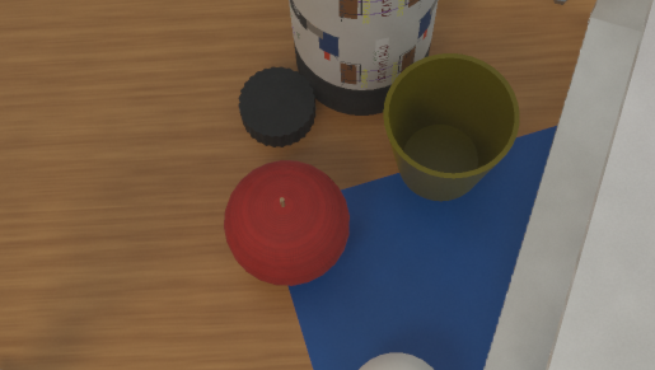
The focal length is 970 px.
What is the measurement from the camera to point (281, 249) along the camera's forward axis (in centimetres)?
54.5

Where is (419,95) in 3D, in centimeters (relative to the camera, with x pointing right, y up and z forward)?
(5.6, 5.4, 59.4)

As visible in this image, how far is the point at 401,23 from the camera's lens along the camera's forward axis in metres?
0.532

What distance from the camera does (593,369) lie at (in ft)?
1.068

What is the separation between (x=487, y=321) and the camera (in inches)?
23.30

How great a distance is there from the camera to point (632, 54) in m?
0.640

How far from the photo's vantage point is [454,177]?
543 millimetres

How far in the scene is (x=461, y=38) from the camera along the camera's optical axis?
0.656m

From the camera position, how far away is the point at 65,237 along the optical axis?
0.616 meters

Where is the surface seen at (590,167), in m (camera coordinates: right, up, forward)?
(0.166, 0.011, 0.615)

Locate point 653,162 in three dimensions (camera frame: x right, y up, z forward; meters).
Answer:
(0.116, 0.008, 0.349)

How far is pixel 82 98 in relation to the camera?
648mm
